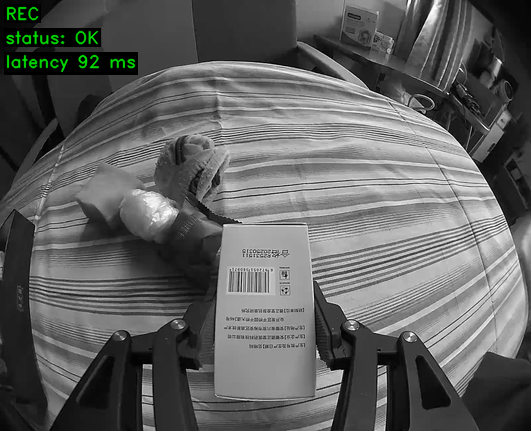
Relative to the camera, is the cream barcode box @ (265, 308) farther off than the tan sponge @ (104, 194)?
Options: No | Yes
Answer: No
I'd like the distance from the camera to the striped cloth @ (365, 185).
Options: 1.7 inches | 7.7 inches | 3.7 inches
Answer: 7.7 inches
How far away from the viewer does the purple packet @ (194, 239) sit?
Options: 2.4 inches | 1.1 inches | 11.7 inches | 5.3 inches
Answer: 5.3 inches
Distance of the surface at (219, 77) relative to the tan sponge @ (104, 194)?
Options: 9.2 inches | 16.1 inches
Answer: 9.2 inches
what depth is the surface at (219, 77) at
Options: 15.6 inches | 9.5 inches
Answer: 9.5 inches
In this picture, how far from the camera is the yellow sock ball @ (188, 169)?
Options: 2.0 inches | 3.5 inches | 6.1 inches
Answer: 6.1 inches
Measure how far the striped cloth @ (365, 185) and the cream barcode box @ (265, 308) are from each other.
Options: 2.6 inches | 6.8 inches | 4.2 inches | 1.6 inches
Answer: 6.8 inches
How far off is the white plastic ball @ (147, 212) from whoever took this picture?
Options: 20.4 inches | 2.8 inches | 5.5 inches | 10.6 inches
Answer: 5.5 inches
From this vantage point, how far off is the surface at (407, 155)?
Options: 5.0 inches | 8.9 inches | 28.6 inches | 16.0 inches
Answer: 8.9 inches
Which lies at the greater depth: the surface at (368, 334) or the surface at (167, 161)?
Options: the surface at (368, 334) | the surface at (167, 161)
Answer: the surface at (167, 161)
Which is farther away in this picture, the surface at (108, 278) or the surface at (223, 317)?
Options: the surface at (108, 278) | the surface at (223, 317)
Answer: the surface at (108, 278)
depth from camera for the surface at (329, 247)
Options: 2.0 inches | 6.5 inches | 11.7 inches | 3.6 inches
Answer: 6.5 inches
